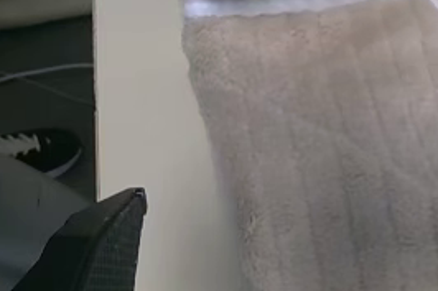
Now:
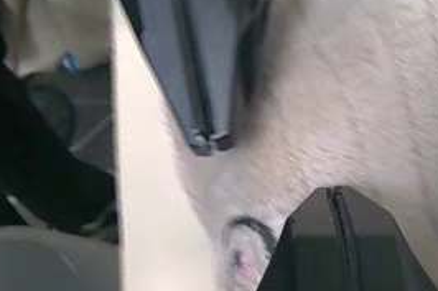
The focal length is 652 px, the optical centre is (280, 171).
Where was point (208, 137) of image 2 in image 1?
moved
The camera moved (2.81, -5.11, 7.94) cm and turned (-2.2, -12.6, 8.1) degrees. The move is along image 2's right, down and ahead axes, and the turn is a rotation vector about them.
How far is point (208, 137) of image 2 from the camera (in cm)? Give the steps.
In image 1: it moved, so can't triangulate
Depth by eye ~ 17.2 cm
